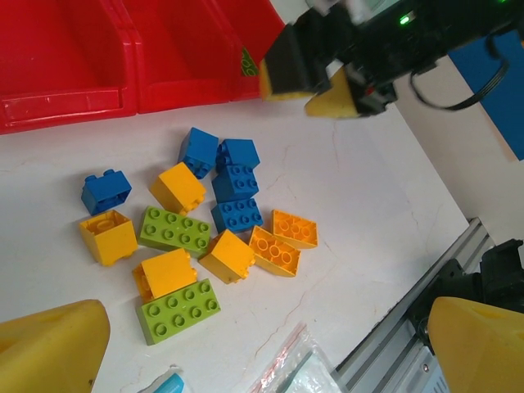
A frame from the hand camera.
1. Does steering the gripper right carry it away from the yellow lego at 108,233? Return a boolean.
True
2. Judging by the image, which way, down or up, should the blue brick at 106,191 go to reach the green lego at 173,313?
down
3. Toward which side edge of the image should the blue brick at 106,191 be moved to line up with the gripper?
right
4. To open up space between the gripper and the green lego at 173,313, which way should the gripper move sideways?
right
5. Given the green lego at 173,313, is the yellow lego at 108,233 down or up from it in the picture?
up
